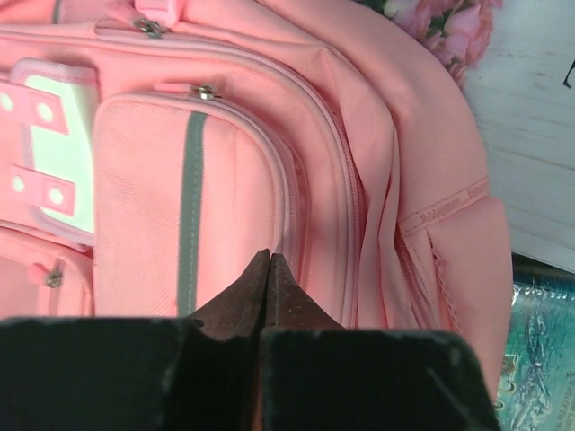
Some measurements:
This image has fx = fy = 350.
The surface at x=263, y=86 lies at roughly 0.168 m from the camera.
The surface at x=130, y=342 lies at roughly 0.033 m from the camera.
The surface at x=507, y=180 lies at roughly 0.170 m from the camera.
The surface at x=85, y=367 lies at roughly 0.032 m from the camera.
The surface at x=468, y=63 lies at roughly 0.166 m from the camera.
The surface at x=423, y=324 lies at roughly 0.134 m from the camera.
